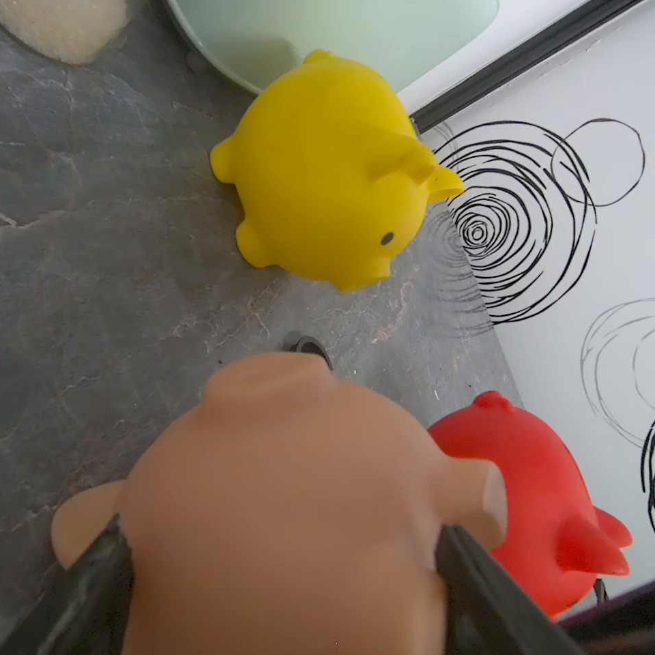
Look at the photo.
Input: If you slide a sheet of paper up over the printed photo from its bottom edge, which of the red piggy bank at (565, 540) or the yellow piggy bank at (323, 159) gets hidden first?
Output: the red piggy bank
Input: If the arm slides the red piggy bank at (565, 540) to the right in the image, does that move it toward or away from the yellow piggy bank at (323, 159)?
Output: away from
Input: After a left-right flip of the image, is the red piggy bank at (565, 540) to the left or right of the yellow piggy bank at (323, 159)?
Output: left
